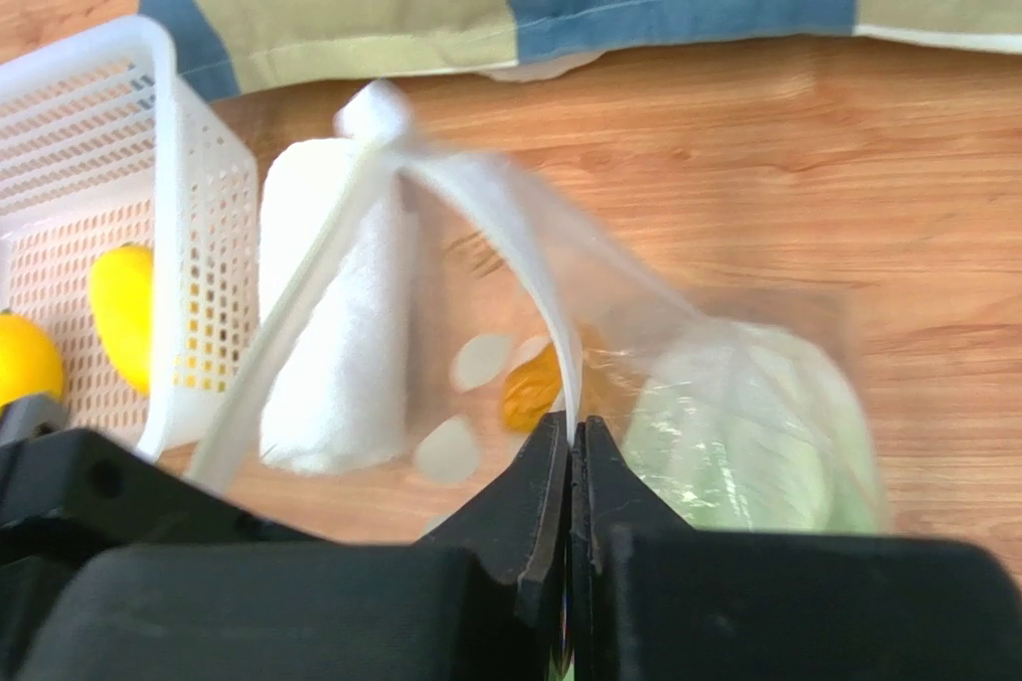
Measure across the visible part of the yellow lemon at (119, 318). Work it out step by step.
Real span: about 8.4 cm
Edge pixels: (119, 373), (121, 246)
Span in the image = sqrt((121 - 119)^2 + (373 - 246)^2) = 127 px
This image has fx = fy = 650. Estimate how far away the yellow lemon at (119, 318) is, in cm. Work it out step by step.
Depth = focal length * real span / span in the image = 650 * 8.4 / 127 = 43.0 cm
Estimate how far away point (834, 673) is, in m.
0.03
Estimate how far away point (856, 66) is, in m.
0.33
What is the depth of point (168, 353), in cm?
32.8
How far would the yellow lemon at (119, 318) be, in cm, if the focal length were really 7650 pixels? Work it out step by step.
Depth = focal length * real span / span in the image = 7650 * 8.4 / 127 = 506.0 cm
